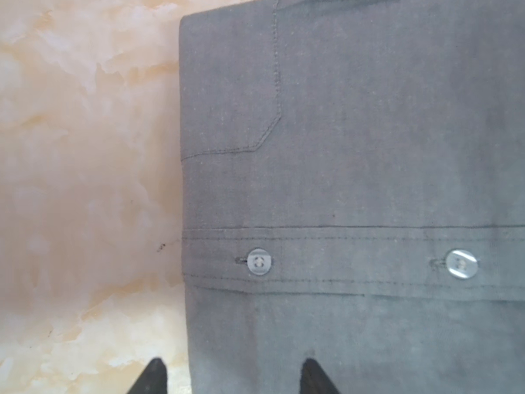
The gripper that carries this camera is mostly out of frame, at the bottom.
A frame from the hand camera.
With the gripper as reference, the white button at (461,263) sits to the right.
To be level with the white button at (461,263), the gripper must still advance 5.4 cm.
